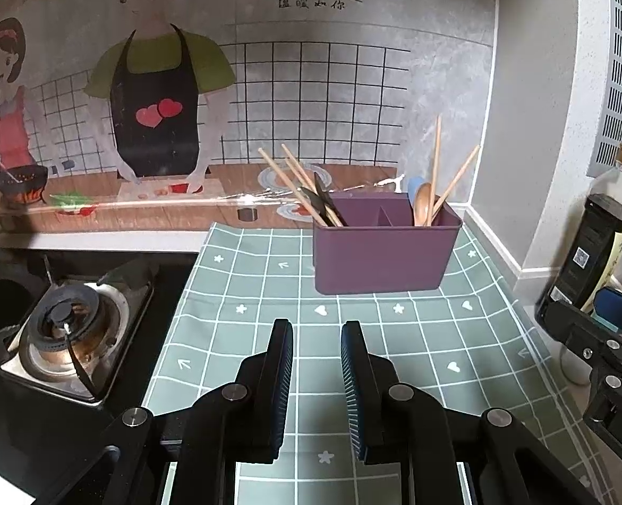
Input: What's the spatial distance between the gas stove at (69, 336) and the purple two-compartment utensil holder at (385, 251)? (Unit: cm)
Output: That's roughly 39.7 centimetres.
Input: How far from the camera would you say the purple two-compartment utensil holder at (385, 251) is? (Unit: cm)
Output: Roughly 39.2 centimetres from the viewpoint.
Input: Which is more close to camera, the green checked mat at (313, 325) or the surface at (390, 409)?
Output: That's the surface at (390, 409).
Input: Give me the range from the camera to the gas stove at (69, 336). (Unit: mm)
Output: Somewhere near 296 millimetres.
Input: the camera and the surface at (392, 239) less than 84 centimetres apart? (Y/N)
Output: Y
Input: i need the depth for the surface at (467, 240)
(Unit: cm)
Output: Close to 49.7 centimetres.
